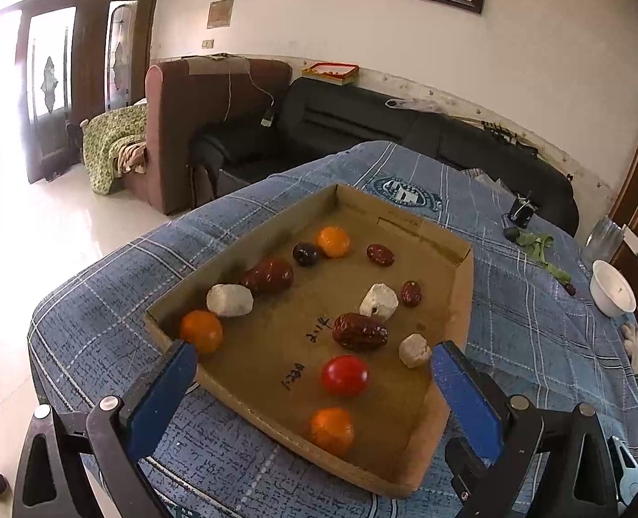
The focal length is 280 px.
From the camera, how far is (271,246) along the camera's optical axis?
0.926ft

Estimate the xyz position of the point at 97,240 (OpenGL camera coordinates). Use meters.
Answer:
(-1.290, 0.110, -1.256)

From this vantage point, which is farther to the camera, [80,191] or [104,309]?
[80,191]

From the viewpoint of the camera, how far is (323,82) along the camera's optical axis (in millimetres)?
1428

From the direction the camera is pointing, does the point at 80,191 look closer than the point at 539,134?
No

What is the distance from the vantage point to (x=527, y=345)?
0.827ft

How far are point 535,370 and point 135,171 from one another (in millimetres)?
1907

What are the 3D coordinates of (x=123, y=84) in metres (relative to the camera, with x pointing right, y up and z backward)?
(-2.142, 1.930, -2.061)

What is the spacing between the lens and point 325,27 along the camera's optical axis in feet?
4.499

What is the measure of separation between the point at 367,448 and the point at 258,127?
159.7 centimetres

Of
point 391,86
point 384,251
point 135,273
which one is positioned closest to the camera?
point 135,273

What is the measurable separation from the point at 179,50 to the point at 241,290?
10.198ft

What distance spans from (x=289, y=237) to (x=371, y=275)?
0.098 m

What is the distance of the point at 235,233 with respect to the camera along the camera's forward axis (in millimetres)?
292

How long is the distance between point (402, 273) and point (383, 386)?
142 millimetres

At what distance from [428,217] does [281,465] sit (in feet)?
1.337

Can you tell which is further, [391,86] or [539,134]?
[391,86]

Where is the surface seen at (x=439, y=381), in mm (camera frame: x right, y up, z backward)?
(48, -48, -97)

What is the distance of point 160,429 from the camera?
6.7cm

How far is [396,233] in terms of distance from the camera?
1.183 ft

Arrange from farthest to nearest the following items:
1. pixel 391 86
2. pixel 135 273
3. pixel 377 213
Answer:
1. pixel 391 86
2. pixel 377 213
3. pixel 135 273

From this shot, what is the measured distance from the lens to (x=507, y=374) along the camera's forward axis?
0.216 meters

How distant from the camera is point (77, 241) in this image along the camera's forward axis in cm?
121.0
